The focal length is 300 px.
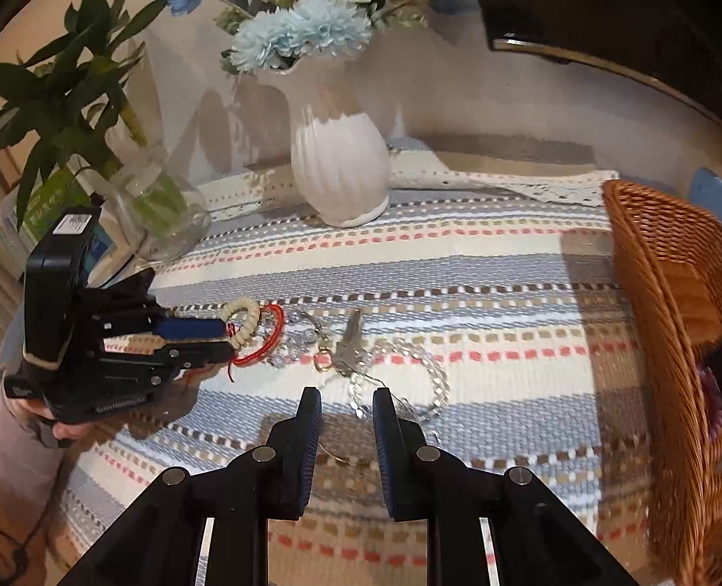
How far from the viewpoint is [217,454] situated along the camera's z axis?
6.63 inches

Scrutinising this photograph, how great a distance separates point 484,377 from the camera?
16.8 cm

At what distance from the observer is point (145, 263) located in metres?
0.392

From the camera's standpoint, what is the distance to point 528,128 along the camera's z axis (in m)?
0.294

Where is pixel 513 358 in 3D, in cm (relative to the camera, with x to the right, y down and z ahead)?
(9.8, 4.0, 17.1)

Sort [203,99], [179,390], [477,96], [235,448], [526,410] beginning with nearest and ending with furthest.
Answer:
[526,410] < [235,448] < [179,390] < [477,96] < [203,99]

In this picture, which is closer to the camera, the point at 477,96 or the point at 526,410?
the point at 526,410

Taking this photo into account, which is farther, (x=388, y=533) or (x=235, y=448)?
(x=235, y=448)

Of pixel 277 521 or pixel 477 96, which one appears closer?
pixel 277 521

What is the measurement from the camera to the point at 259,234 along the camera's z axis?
1.105ft

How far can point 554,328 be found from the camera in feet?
0.578

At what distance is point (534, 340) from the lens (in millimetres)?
175

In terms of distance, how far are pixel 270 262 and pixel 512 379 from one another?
0.792ft

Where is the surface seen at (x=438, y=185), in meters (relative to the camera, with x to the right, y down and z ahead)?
(0.085, -0.119, 0.309)

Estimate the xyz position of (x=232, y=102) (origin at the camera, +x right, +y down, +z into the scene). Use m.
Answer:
(-0.170, -0.265, 0.322)

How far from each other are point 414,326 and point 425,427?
7.2cm

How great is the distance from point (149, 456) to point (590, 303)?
37.0 cm

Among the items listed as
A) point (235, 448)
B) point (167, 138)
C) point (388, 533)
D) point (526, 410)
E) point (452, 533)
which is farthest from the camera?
point (167, 138)

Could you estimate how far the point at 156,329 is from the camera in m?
0.188

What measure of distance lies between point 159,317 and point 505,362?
0.820 ft

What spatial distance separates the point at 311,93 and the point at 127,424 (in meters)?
0.334

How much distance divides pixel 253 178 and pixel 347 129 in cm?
20.5

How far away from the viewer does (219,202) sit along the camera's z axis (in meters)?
0.401
